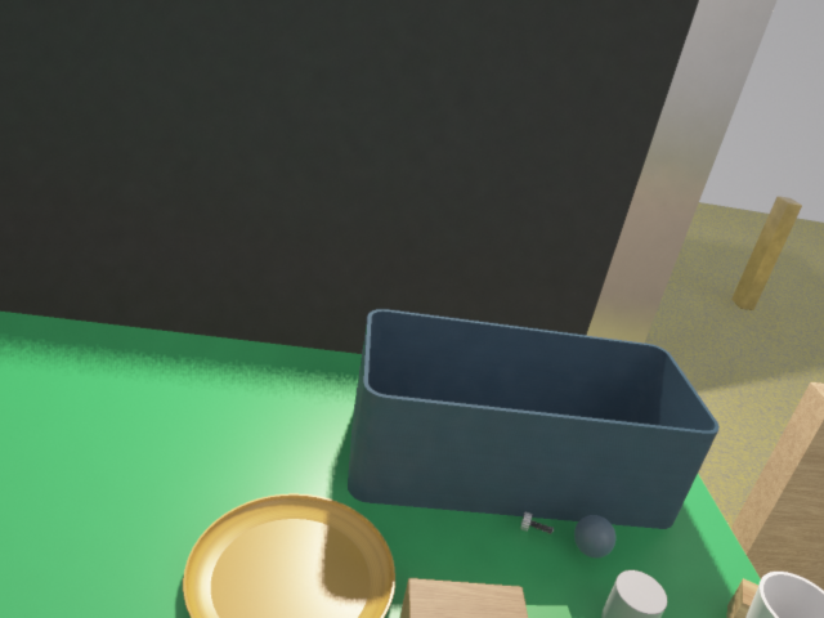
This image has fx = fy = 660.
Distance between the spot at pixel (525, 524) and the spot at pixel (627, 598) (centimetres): 13
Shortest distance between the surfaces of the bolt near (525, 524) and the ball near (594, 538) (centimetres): 2
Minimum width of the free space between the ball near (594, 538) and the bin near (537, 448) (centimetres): 2
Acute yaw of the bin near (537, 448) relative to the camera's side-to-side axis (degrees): 2
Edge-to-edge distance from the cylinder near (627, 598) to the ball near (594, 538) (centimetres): 4
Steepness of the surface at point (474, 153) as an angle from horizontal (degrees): 90
